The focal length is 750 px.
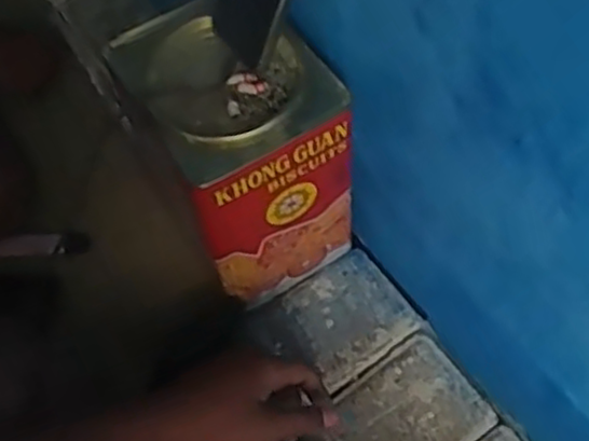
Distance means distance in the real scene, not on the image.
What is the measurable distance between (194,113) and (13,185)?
375 mm

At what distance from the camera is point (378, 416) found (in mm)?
678

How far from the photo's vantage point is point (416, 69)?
0.49 metres

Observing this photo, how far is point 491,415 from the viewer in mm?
674

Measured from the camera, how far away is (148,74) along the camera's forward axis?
0.60 metres

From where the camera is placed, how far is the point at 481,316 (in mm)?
617

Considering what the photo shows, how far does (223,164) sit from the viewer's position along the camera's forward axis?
54.3 cm

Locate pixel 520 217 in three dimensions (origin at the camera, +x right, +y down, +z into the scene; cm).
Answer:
(14.5, -0.2, 48.1)

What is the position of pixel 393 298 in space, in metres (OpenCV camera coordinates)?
(0.095, 0.074, 0.723)

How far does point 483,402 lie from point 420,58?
346 mm

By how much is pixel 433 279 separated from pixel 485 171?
0.653ft

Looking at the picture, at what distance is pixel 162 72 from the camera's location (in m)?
0.60

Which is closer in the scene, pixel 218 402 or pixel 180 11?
pixel 218 402

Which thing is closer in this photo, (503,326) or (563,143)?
(563,143)

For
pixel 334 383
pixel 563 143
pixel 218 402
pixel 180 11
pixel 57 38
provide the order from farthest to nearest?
pixel 57 38 > pixel 334 383 > pixel 180 11 > pixel 218 402 > pixel 563 143

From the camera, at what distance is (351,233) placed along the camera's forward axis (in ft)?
2.48

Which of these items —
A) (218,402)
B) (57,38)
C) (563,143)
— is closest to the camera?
(563,143)

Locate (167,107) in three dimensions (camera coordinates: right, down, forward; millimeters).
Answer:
(-97, -87, 573)

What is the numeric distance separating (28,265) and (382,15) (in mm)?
476

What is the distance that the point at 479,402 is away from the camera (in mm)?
679

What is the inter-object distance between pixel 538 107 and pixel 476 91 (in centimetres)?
5.0

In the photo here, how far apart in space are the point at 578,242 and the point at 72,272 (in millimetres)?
519
